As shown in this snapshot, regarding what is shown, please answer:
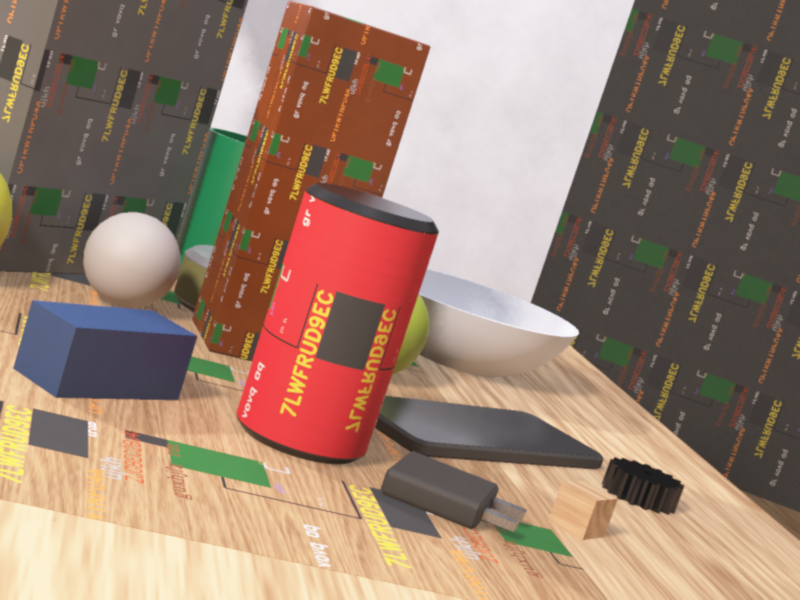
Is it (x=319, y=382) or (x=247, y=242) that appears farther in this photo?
(x=247, y=242)

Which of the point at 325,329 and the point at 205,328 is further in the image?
the point at 205,328

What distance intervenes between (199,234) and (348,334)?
1.116 ft

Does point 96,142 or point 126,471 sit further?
point 96,142

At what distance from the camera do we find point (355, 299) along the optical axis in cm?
61.4

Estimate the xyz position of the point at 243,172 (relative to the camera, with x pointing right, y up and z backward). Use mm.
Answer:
(-92, 75, -797)

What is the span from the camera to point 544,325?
1.008m

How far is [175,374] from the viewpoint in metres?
0.651

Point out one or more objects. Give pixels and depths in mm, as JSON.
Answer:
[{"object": "plug", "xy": [448, 492], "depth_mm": 609}, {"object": "cube", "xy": [583, 510], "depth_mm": 648}]

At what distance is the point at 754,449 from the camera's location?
12.487 feet

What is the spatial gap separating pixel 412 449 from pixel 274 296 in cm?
12.0

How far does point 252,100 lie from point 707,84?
8.852 ft

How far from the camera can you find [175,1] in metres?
0.841

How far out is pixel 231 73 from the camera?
126.3 centimetres

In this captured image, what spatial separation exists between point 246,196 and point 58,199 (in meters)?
0.125

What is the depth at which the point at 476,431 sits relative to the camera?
0.753 m

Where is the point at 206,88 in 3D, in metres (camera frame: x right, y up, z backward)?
(-0.128, 0.140, -0.897)

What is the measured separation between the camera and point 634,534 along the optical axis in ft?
2.249
